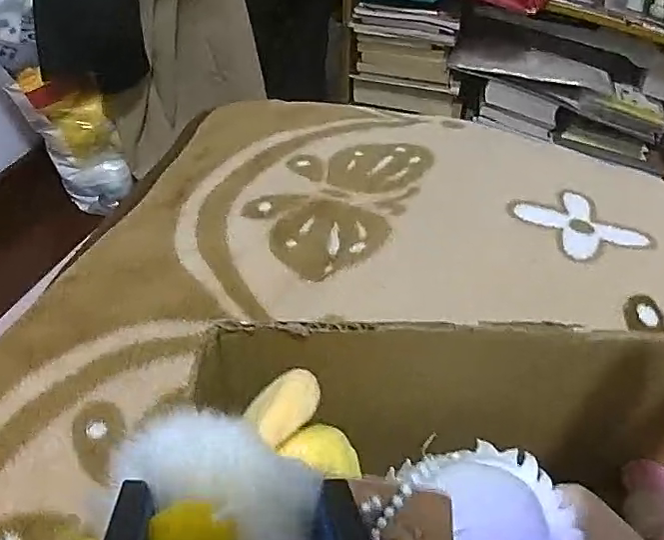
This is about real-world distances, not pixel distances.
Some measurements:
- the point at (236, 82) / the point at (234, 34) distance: 9.6 cm.
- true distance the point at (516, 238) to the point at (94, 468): 31.3 cm.
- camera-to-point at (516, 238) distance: 42.5 cm.
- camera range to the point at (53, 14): 89.0 cm.
